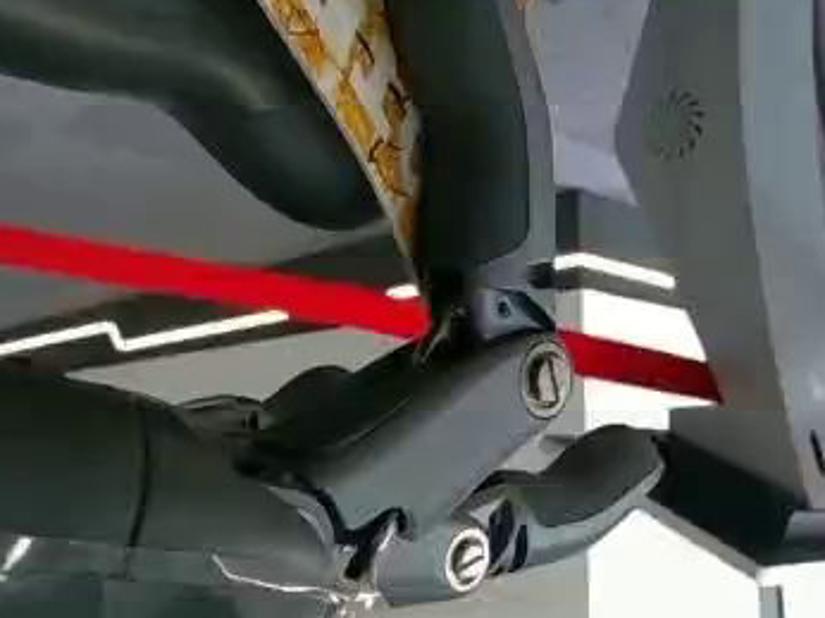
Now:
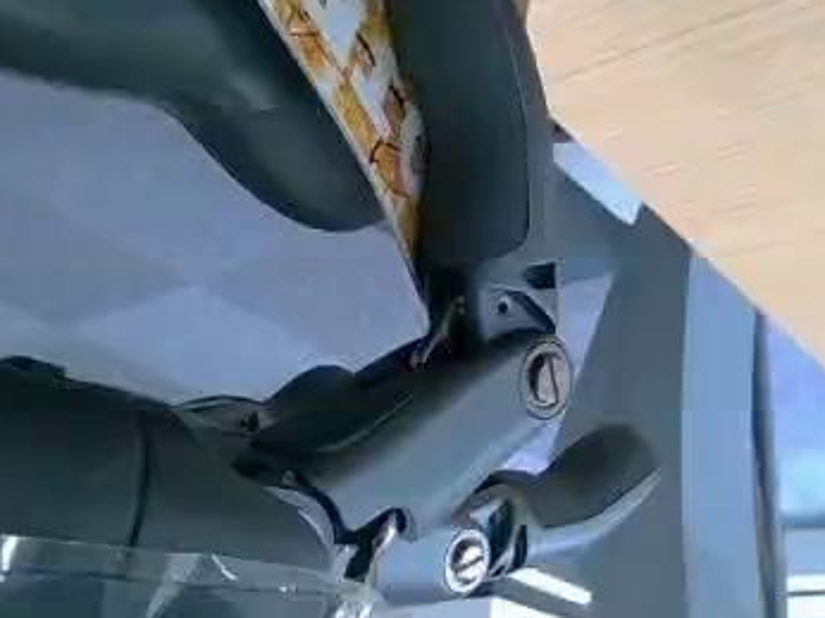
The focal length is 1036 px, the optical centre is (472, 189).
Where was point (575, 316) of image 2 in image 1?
[622, 7]
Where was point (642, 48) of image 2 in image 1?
out of view
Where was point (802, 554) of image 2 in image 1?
out of view
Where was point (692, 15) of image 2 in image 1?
out of view
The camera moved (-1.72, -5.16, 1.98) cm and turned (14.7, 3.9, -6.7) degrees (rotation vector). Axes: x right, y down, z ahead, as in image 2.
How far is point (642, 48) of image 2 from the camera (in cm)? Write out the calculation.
Match in image 1: out of view, so can't triangulate
Depth ~ 27.3 cm
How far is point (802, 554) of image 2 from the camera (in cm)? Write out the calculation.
Match in image 1: out of view, so can't triangulate
Depth ~ 332.8 cm
